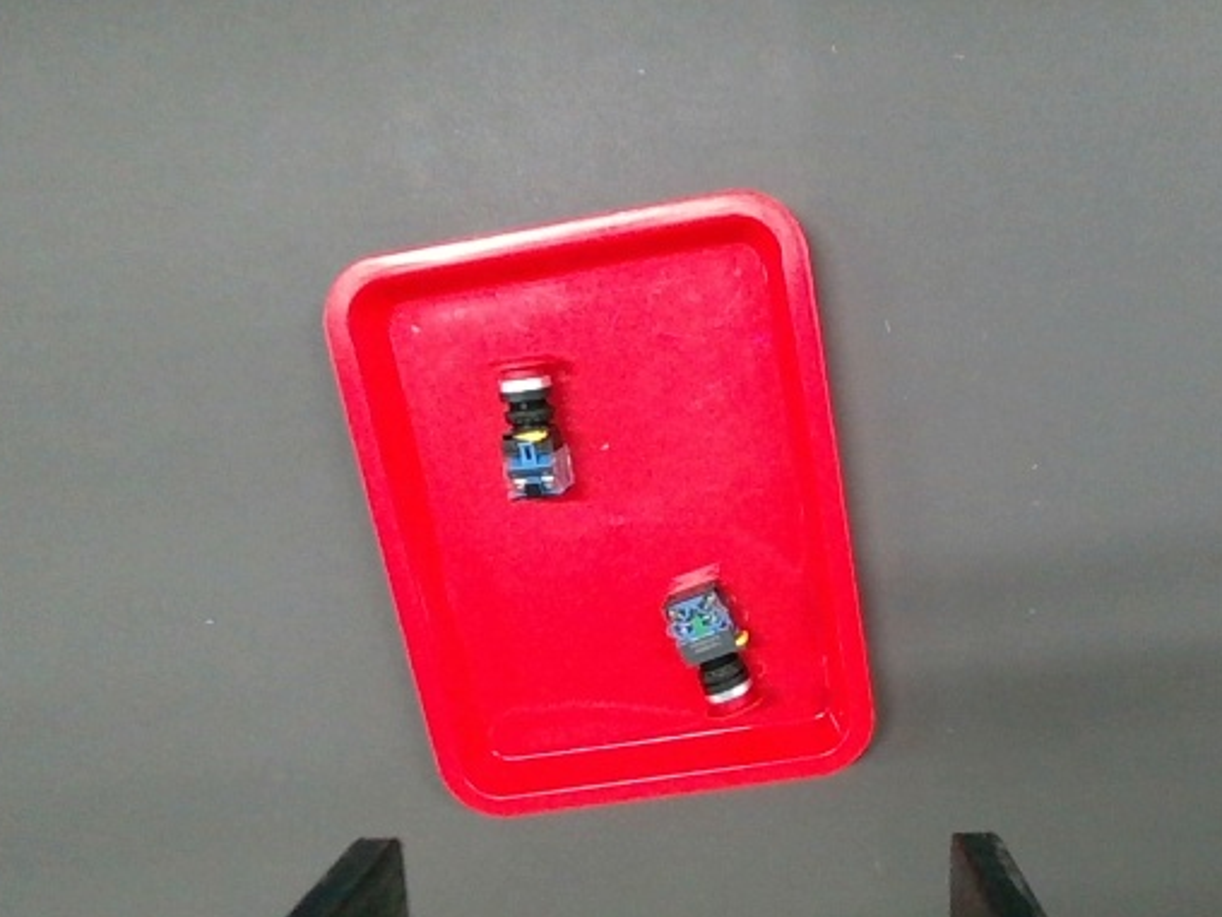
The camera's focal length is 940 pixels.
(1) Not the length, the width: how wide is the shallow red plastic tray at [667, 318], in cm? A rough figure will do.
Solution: Around 26 cm
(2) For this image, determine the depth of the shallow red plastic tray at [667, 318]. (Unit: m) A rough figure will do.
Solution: Around 0.52 m
